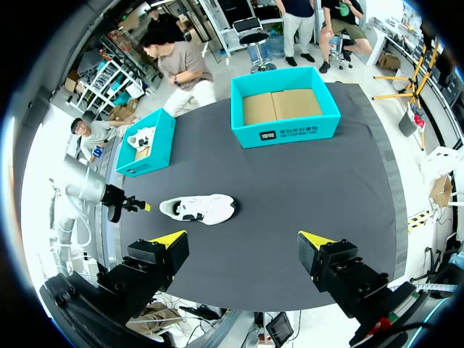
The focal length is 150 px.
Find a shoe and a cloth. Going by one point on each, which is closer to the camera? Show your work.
Shoe: pixel (213, 209), depth ≈ 50.4 cm
Cloth: pixel (184, 58), depth ≈ 86.0 cm
Depths: 50.4 < 86.0
Closer to the camera: shoe
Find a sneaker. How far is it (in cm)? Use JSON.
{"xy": [326, 65], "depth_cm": 142.3}
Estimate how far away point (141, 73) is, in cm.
204.4
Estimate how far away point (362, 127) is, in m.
0.486
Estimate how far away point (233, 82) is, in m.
0.575
